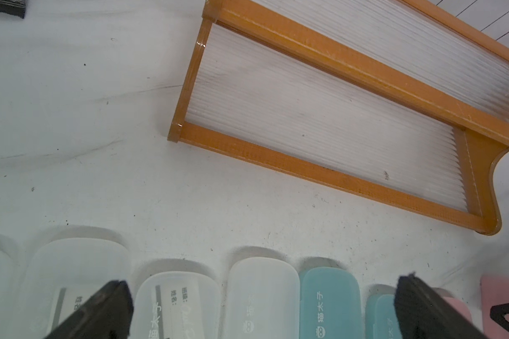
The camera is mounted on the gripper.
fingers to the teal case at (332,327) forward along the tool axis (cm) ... 11.4
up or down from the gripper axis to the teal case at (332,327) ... down
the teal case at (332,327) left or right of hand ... right
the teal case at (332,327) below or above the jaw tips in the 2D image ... below
